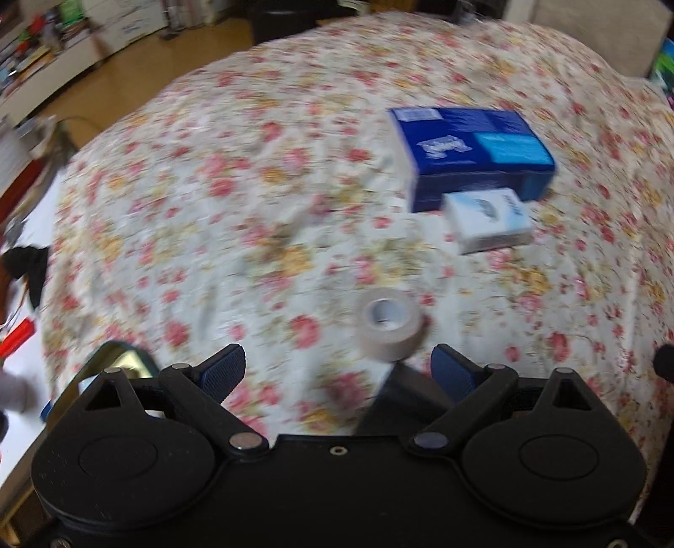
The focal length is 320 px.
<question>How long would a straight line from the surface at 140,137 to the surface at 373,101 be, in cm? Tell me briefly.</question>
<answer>Roughly 31.0 centimeters in a straight line.</answer>
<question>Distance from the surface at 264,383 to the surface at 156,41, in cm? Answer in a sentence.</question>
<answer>I'd say 241.5 centimeters.</answer>
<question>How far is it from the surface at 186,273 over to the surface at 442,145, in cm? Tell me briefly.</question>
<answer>Looks like 24.0 centimeters.</answer>
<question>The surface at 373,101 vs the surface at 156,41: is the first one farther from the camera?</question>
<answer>Nope</answer>
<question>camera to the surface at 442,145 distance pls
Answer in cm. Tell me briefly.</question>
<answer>Roughly 23.5 centimeters from the viewpoint.</answer>
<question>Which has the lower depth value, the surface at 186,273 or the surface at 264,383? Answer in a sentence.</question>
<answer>The surface at 264,383 is closer.</answer>
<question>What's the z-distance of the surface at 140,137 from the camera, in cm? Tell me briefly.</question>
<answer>Maybe 33.5 centimeters.</answer>
